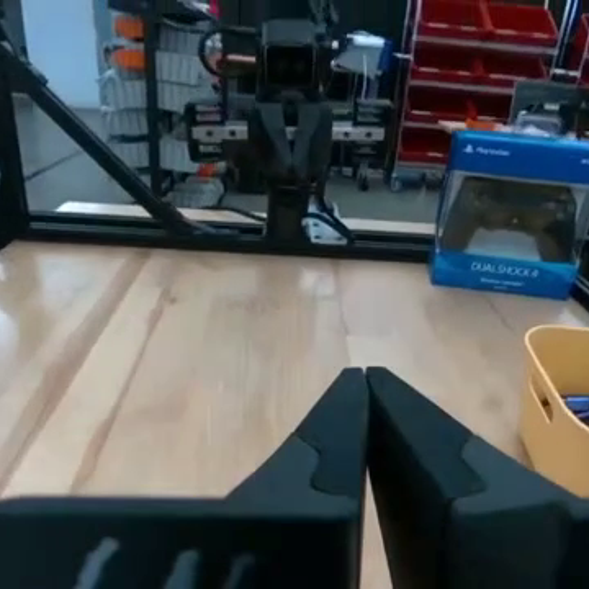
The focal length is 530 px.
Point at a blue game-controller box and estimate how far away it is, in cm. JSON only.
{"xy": [516, 208], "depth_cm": 61.8}
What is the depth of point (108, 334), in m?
0.497
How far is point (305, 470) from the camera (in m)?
0.064
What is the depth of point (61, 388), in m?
0.419
